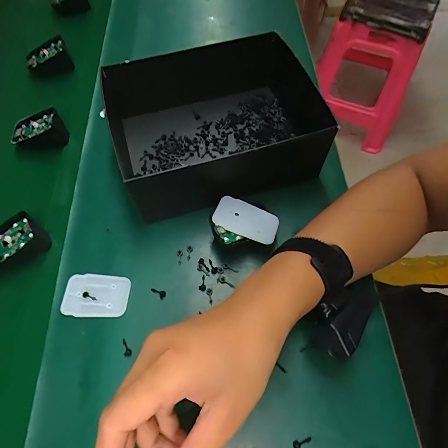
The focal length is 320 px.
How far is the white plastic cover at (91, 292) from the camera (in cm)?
33.9
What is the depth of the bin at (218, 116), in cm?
40.4
